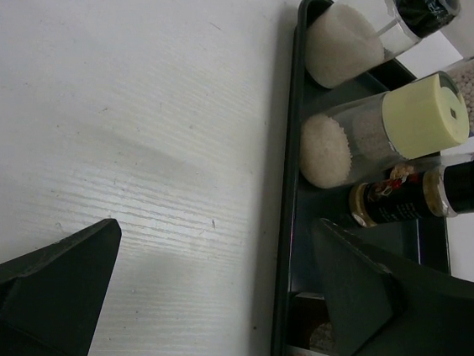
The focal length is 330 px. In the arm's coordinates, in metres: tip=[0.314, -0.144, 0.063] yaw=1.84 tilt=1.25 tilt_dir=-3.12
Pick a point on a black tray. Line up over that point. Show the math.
Black tray: pixel (419, 240)
Going straight down, the gripper lands at: (163, 239)
Gap right in the image ≈ 0.305 m
Gap up in the image ≈ 0.022 m
Image right, in the arm's axes = (cos(yaw), sin(yaw)) = (cos(1.84), sin(1.84)) = (-0.266, 0.964)
Image up, in the arm's axes = (-sin(yaw), cos(yaw)) = (-0.964, -0.266)
Move = gap right · image right + gap up · image up = 0.305 · (-0.266, 0.964) + 0.022 · (-0.964, -0.266) = (-0.102, 0.288) m
New position = tip + move = (0.314, -0.144) + (-0.102, 0.288) = (0.212, 0.144) m
Distance to move = √((-0.102)² + 0.288²) = 0.306 m
Lined up before the move (within 0.02 m)? 0.306 ≥ 0.02, so no
